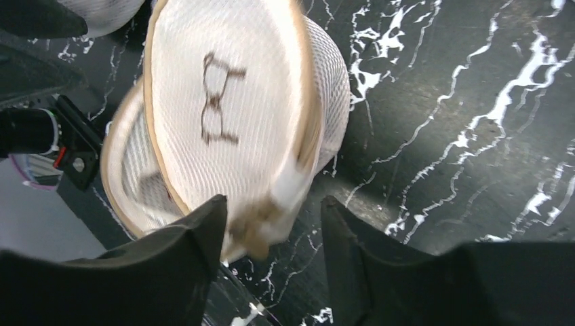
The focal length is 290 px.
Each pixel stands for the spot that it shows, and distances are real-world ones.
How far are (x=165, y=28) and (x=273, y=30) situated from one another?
3.83 inches

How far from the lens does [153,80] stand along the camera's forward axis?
209 millimetres

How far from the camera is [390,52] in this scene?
0.788 ft

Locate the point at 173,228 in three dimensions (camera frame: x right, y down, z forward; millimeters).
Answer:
(-38, 21, 97)

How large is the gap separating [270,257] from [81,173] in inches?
11.89

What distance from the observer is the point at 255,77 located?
153 millimetres

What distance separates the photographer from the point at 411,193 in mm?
242

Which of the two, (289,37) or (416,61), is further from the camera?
(416,61)

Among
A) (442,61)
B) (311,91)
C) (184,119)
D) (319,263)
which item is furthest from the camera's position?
(319,263)

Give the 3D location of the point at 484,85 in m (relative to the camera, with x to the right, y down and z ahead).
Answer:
(0.146, -0.059, 0.216)

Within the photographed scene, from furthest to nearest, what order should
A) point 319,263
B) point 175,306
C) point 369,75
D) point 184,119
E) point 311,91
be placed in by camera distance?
point 319,263, point 369,75, point 184,119, point 311,91, point 175,306

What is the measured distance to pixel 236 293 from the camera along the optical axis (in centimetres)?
32.4

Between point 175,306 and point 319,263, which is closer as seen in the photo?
point 175,306

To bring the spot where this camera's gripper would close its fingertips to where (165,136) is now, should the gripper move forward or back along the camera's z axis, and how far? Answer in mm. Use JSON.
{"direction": "forward", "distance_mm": 58}

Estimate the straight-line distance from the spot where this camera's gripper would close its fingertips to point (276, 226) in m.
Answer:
0.02

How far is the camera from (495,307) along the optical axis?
0.03m

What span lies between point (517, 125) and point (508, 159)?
25 millimetres

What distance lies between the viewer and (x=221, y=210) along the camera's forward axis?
13.5 centimetres

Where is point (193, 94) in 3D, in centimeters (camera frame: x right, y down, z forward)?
(-6.1, -4.6, 18.8)

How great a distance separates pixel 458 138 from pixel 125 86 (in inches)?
14.58

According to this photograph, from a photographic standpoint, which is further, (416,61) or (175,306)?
(416,61)

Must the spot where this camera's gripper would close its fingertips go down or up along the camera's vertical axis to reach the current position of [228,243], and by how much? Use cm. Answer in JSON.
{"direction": "down", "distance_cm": 2.5}

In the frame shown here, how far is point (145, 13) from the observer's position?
1.123 ft

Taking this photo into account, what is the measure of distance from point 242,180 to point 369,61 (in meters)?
0.16

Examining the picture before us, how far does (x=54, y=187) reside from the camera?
442mm

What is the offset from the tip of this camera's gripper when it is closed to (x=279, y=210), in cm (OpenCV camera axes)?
(0.4, 0.5, 0.1)

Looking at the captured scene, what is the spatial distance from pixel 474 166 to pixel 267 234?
0.17m
